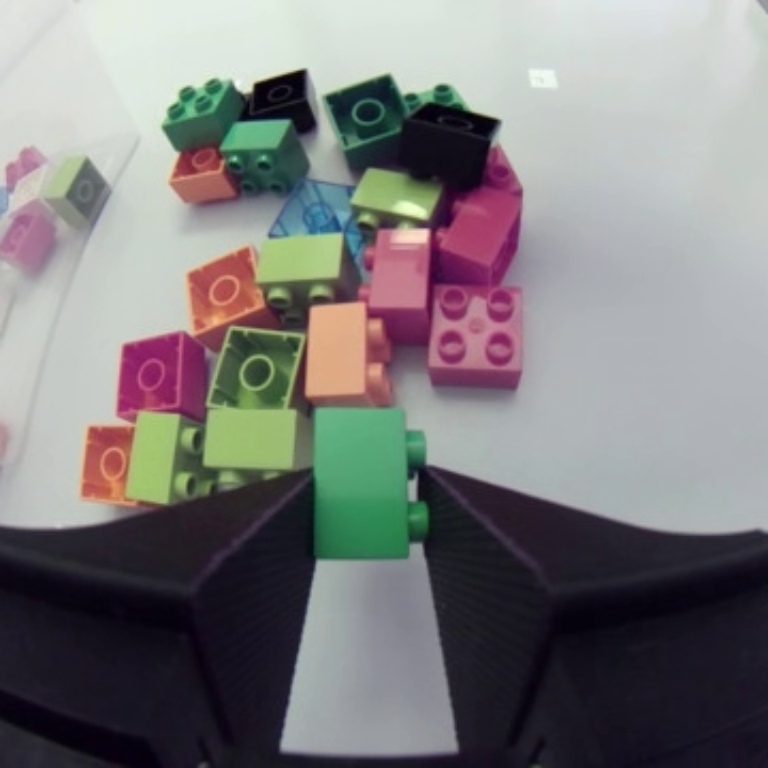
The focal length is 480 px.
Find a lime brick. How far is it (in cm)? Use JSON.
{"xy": [250, 444], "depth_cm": 14.6}
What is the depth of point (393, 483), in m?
0.099
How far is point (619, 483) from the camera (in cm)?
14.7
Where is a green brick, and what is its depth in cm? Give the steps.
Pixel: (361, 481)
Edge pixels: (371, 408), (371, 557)
Size in pixels = 557 - 408 = 149 px
True size ≈ 3.2 cm
Depth = focal length * true size / size in pixels = 480 * 3.2 / 149 = 10.3 cm
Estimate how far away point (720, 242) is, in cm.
17.1
